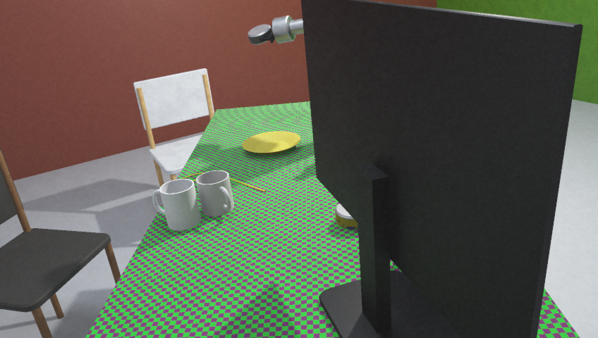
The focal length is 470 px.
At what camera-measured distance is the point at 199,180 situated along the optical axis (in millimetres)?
1177

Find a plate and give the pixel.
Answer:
[271,142]

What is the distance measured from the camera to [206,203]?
3.771ft

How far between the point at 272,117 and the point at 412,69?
4.412 feet

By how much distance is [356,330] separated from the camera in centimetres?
75.3

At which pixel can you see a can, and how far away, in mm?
[259, 34], 1571 mm

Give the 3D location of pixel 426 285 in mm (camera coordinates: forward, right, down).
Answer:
(605, 163, 150)

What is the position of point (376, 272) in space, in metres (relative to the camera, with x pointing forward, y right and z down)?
(0.696, 0.115, 0.154)

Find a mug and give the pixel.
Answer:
[178, 204]

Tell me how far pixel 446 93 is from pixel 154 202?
85.4 cm

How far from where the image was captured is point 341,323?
2.529 ft

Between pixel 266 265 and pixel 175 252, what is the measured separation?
0.717ft

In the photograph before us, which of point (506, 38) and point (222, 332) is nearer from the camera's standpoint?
point (506, 38)

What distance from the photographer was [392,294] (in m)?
0.823

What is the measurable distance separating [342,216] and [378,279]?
34.3 centimetres

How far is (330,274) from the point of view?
2.973 feet

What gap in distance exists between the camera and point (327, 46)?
75.7cm

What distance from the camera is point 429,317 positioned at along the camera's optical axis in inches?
30.13

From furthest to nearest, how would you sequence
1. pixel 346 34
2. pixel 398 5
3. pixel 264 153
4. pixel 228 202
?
pixel 264 153, pixel 228 202, pixel 346 34, pixel 398 5

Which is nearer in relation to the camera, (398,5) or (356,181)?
(398,5)
